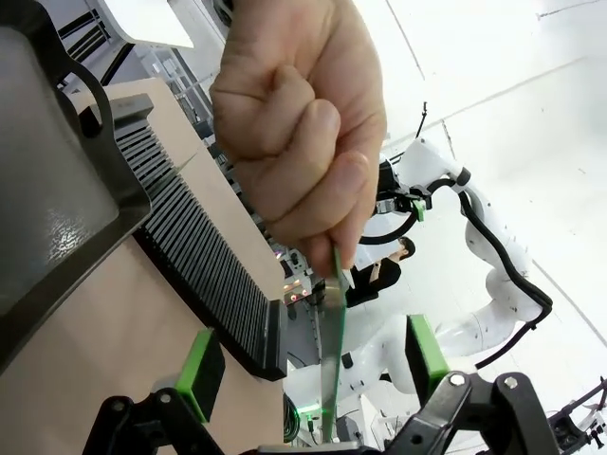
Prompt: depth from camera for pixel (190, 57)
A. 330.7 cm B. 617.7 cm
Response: A

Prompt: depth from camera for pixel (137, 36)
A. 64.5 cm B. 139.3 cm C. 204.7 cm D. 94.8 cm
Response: A

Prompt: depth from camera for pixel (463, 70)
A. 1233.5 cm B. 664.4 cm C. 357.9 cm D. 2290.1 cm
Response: C

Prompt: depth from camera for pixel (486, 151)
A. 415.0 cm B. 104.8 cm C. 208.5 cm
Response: A

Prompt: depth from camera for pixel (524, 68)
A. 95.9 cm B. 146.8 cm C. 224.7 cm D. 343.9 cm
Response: D

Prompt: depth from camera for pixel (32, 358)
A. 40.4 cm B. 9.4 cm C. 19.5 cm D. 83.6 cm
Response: C

